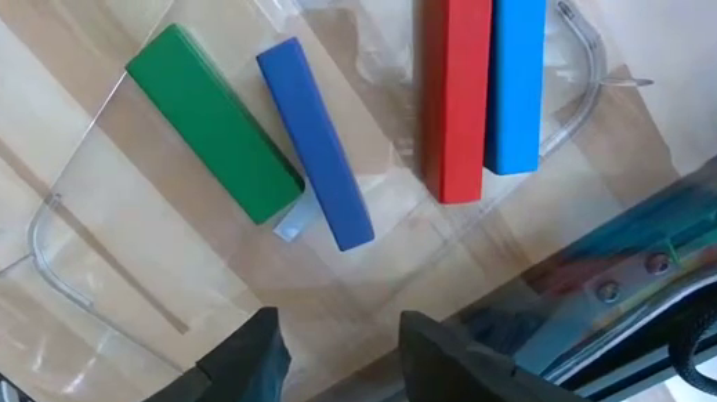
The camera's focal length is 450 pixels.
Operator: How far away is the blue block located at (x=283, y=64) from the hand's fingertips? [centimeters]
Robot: 8.8
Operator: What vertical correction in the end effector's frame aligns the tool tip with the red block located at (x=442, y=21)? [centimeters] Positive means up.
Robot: 7.4
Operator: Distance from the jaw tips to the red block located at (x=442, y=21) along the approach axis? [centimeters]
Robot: 6.1
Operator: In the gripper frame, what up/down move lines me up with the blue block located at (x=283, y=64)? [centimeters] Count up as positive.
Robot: 6.1
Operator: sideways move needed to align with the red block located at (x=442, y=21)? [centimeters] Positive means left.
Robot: -3.3
